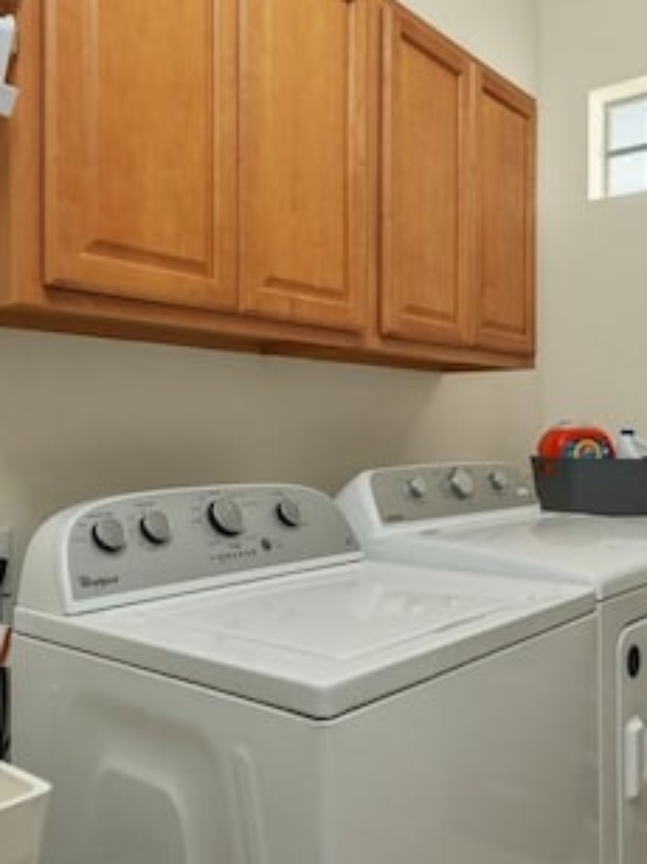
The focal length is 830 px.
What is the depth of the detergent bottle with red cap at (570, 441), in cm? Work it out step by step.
Edge pixels: (535, 446), (615, 444)
Actual size ≈ 22.9 cm
Apparent size = √((615 - 535)² + (446 - 444)²) = 80 px
Depth = focal length × actual size / apparent size = 830 × 22.9 / 80 = 237.6 cm
